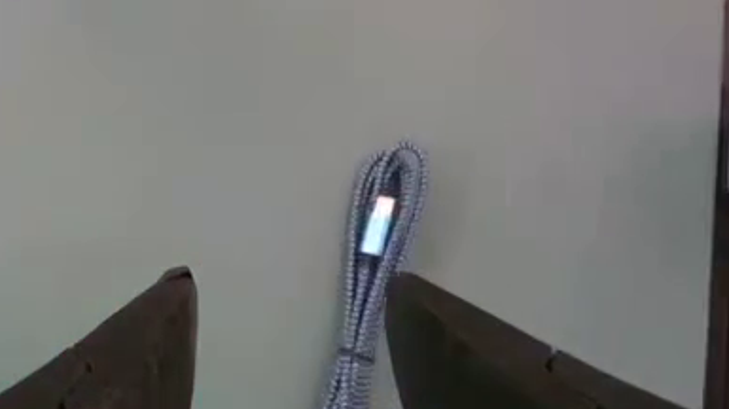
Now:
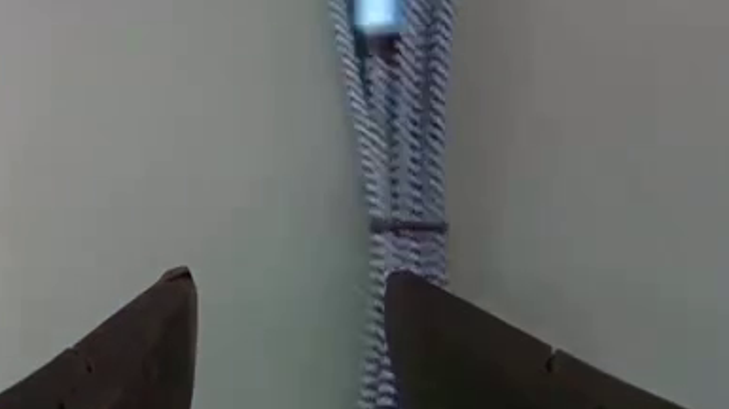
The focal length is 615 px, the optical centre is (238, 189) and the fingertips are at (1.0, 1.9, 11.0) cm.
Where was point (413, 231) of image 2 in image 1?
[362, 360]
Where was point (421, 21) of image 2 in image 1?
[392, 254]
